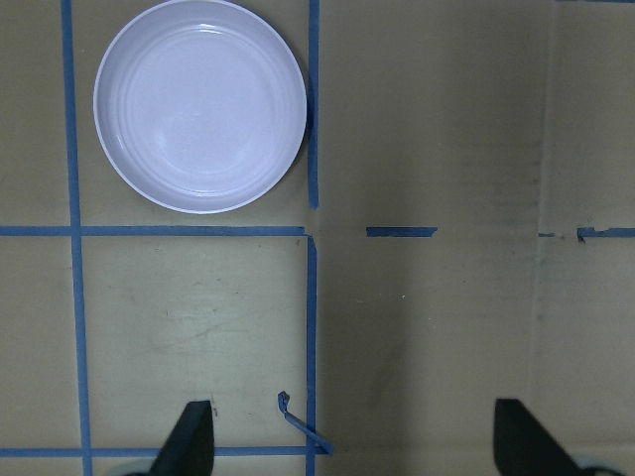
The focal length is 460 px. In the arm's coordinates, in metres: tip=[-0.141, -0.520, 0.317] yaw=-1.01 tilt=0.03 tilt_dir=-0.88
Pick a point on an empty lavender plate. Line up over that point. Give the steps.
Empty lavender plate: pixel (200, 104)
Going straight down, the gripper lands at: (322, 263)
Offset right in the image ~ -0.120 m
Offset up in the image ~ 0.162 m
Image right, in the arm's axes = (cos(yaw), sin(yaw)) = (cos(-1.01), sin(-1.01)) = (0.532, -0.847)
Image up, in the arm's axes = (-sin(yaw), cos(yaw)) = (0.847, 0.532)
Move = offset right * image right + offset up * image up = -0.120 * (0.532, -0.847) + 0.162 * (0.847, 0.532) = (0.073, 0.188) m
New position = tip + move = (-0.141, -0.520) + (0.073, 0.188) = (-0.068, -0.332) m
Distance to move = sqrt(0.073**2 + 0.188**2) = 0.202 m
Lined up already (within 0.02 m)? 0.202 >= 0.02, so no
